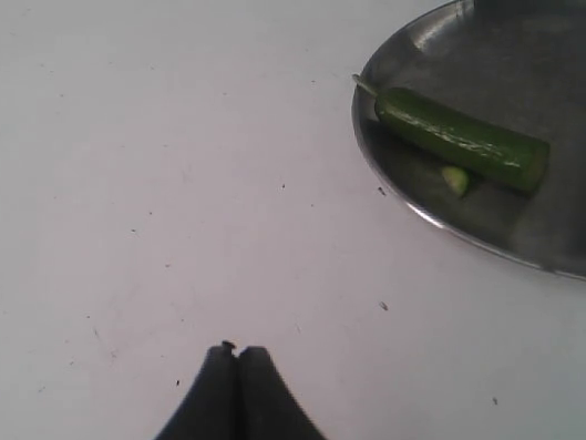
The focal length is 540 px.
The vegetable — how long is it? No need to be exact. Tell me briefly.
It's about 9 cm long.
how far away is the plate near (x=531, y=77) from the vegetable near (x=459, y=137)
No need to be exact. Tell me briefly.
Roughly 10 cm in a straight line.
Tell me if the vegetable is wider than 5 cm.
Nope.
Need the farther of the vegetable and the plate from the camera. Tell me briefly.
Probably the plate.
